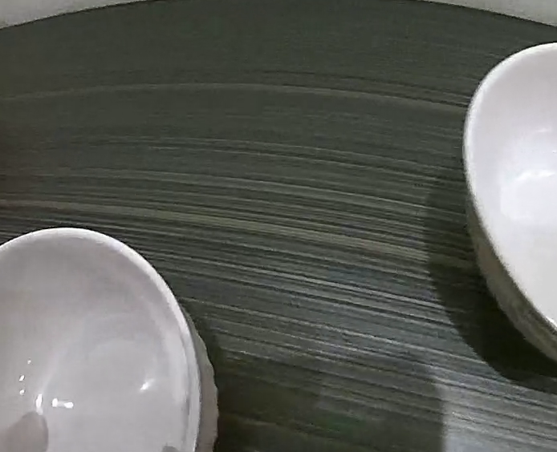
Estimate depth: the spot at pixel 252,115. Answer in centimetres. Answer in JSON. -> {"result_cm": 22.6}
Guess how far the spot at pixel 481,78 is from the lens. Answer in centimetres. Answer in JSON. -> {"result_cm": 21.4}
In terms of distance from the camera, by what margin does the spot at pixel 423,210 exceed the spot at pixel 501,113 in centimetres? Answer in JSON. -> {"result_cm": 4.6}
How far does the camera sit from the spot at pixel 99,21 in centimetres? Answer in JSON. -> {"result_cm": 28.5}
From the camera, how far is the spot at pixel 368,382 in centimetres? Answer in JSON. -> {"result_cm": 16.8}
